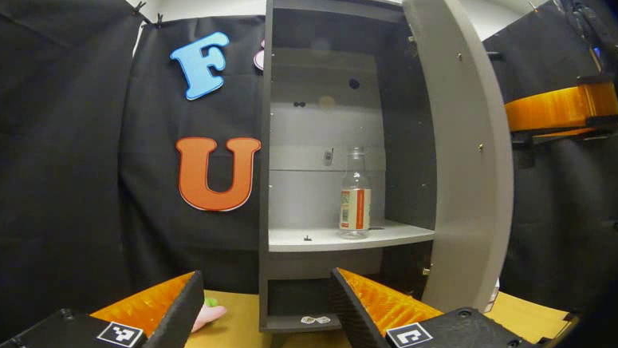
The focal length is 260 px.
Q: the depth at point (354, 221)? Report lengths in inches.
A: 18.0 inches
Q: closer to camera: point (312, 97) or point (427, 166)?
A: Point (427, 166)
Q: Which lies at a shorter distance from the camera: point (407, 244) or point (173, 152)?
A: Point (407, 244)
